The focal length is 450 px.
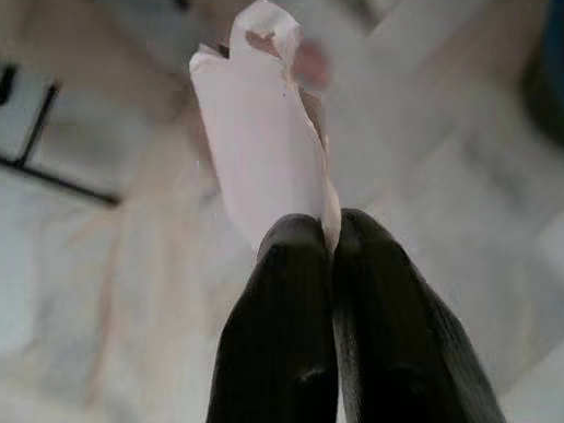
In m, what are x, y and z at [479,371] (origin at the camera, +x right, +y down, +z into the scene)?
(0.027, 0.022, 0.061)

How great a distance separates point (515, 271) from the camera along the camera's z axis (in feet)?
2.097

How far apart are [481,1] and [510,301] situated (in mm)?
545

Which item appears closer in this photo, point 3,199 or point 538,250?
point 538,250

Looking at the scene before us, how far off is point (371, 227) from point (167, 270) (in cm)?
73.8

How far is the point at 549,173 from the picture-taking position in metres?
0.696

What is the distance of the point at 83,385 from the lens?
793 millimetres

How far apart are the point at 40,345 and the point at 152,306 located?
239 millimetres

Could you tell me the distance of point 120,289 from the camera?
0.798 metres

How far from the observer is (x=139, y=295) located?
0.785 metres

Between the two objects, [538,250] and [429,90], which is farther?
[429,90]

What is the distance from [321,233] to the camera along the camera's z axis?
82 mm

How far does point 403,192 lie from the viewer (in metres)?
0.719

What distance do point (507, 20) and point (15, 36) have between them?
2.584ft

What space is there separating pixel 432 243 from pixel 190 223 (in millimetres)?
404

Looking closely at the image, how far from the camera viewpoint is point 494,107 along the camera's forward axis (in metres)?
0.764

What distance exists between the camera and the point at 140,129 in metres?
0.846

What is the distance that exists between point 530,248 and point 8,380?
0.925 m

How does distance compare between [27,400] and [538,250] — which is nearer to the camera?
[538,250]

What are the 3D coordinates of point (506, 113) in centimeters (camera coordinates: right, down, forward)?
(39.1, -17.1, 75.9)

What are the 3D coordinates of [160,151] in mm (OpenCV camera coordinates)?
(-227, -113, 828)
